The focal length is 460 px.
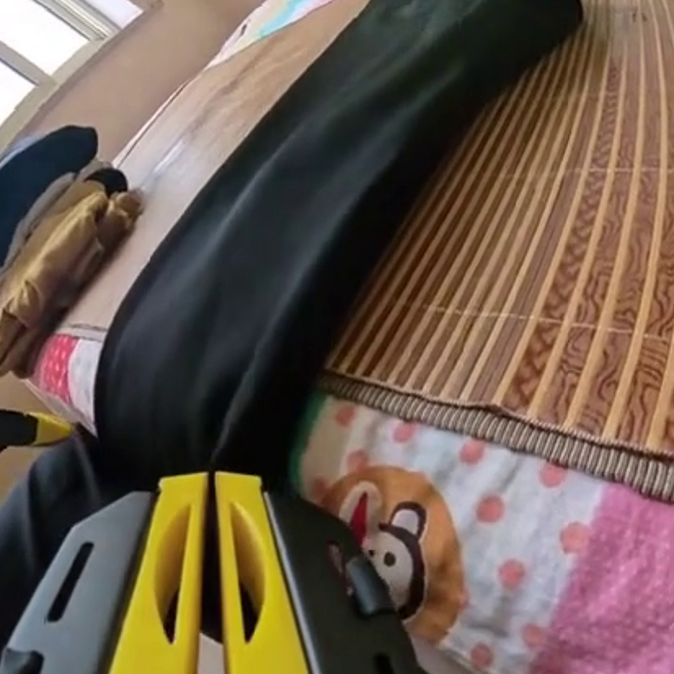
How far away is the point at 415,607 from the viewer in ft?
0.498

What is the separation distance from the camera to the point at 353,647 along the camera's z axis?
0.065m

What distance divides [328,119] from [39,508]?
43.3 centimetres

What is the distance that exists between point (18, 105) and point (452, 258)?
6.421ft

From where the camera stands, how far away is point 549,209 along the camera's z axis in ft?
0.715

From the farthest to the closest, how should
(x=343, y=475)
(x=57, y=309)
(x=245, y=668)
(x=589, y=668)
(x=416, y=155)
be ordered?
(x=57, y=309)
(x=416, y=155)
(x=343, y=475)
(x=589, y=668)
(x=245, y=668)

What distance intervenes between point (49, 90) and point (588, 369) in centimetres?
207.4

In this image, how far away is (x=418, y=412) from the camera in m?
0.179

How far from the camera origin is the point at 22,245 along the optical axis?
0.688 m

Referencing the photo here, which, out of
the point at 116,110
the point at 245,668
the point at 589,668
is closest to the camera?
the point at 245,668

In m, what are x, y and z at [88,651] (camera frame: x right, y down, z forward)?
(-0.038, 0.048, 0.052)

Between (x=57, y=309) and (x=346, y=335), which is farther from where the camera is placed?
(x=57, y=309)

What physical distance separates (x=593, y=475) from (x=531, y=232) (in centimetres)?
12.2

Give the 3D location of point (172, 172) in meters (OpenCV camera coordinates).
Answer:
(-0.226, -0.257, 0.655)

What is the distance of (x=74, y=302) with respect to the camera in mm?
546

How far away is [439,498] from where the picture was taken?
0.520ft

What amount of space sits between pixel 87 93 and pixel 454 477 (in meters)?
1.898

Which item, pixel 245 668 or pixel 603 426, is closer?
pixel 245 668

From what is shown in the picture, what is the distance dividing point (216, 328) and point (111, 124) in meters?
1.699

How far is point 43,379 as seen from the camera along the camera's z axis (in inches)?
20.08

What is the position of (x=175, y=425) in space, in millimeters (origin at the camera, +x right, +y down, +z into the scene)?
(-94, 50, 255)

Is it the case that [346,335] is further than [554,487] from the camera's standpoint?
Yes

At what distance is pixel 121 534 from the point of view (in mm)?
80
